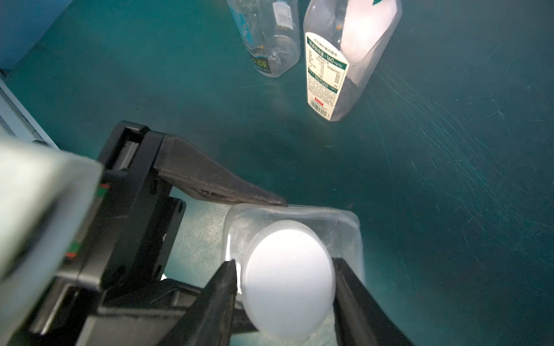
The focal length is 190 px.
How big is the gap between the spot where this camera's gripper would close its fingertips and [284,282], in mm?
17

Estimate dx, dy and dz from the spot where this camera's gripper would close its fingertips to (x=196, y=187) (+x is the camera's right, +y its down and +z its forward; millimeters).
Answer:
(-49, -36, 22)

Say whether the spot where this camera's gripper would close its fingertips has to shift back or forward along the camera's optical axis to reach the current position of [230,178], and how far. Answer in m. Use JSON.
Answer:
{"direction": "forward", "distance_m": 0.022}

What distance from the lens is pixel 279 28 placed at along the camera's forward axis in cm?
21.4

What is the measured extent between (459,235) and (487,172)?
7.8 cm

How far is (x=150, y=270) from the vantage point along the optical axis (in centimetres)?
11.5

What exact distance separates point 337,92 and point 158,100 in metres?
0.28

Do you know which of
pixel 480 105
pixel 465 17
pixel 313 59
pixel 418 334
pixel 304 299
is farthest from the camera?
pixel 465 17

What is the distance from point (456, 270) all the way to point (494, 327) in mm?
56

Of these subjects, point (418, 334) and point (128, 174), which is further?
point (418, 334)

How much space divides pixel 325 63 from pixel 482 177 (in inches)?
9.01

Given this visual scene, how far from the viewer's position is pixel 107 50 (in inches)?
13.54

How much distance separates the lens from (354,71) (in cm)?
16.1

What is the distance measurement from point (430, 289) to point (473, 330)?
50 millimetres

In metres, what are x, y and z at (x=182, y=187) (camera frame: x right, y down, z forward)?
(-0.060, 0.015, 0.121)

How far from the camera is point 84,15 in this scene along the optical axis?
370 millimetres

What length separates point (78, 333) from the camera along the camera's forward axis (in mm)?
81

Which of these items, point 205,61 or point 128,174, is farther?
point 205,61

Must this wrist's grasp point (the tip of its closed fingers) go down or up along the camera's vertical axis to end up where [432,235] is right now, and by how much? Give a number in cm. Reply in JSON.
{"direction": "down", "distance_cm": 2.8}

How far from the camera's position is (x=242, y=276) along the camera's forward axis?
0.266 ft

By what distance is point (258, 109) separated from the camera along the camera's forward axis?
0.922ft

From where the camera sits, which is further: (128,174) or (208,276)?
(208,276)

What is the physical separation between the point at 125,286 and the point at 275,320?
0.251ft

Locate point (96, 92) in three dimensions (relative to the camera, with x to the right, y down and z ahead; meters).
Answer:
(-0.309, -0.110, 0.329)

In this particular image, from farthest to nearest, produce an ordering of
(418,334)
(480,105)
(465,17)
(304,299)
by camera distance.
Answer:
(465,17), (480,105), (418,334), (304,299)

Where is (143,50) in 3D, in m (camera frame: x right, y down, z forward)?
(-0.229, -0.177, 0.332)

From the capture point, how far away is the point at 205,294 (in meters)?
0.07
